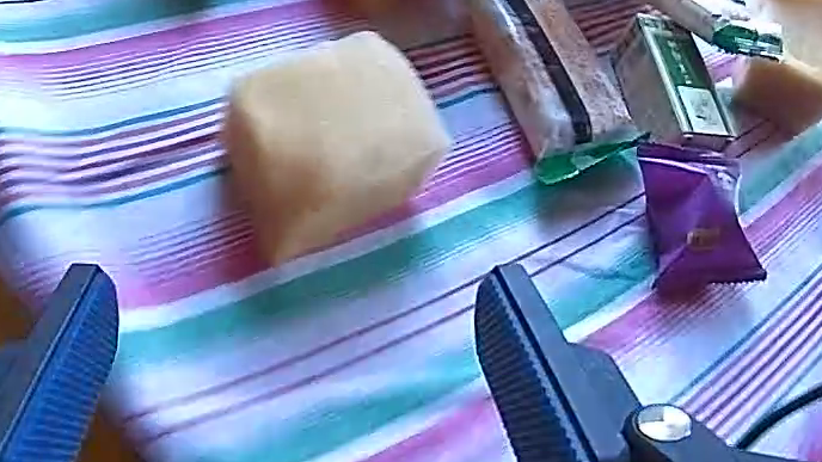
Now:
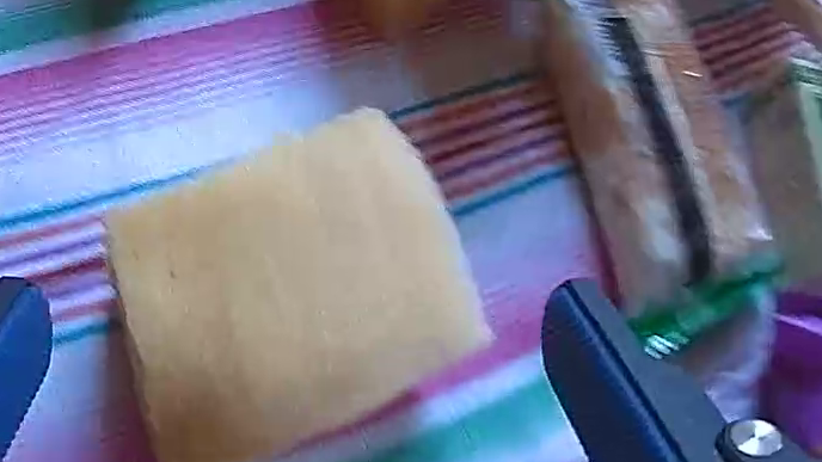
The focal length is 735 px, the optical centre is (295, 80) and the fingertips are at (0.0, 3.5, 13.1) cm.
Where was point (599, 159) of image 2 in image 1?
[508, 75]
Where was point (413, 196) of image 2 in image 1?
[405, 77]
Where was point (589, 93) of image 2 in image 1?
[498, 38]
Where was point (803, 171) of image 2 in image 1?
[653, 80]
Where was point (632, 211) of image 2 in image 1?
[533, 100]
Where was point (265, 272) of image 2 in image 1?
[329, 110]
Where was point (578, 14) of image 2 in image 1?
out of view
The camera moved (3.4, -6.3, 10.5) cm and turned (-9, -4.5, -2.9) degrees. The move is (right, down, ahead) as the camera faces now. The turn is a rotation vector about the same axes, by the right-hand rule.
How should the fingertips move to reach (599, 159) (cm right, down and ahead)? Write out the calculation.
Match in image 1: (508, 75)
Lens distortion: large, but it mostly cancels out here
Corrected for the turn = (508, 75) rotated by (9, 4.5, 2.9) degrees = (578, -30)
Disparity in y = -30 - 159 = -189 px
Pixels from centre = -30 - 80 = -110 px
Depth = (focal length · move down - pixels from centre · move ahead) / disparity = (735 · (-6.3) - (-110) · 10.5) / (-189) = (-4630.5 - (-1155)) / (-189) = -3475.5 / (-189) = 18.4 cm
Right of the camera ≈ 8.1 cm
Down from the camera ≈ 2.1 cm
From the fingertips = (right, down, depth) - fingertips = (8.1, 2.1, 18.4) - (0.0, 3.5, 13.1) = (8.1, -1.4, 5.3) cm
Would closing now pinch that exact spot? no
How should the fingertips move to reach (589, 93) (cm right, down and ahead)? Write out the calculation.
Match in image 1: (498, 38)
Lens distortion: large, but it mostly cancels out here
Corrected for the turn = (498, 38) rotated by (9, 4.5, 2.9) degrees = (572, -70)
Disparity in y = -70 - 93 = -163 px
Pixels from centre = -70 - 80 = -150 px
Depth = (focal length · move down - pixels from centre · move ahead) / disparity = (735 · (-6.3) - (-150) · 10.5) / (-163) = (-4630.5 - (-1575)) / (-163) = -3055.5 / (-163) = 18.7 cm
Right of the camera ≈ 7.9 cm
Down from the camera ≈ 0.3 cm
From the fingertips = (right, down, depth) - fingertips = (7.9, 0.3, 18.7) - (0.0, 3.5, 13.1) = (7.9, -3.2, 5.6) cm
Would closing now pinch that exact spot? no
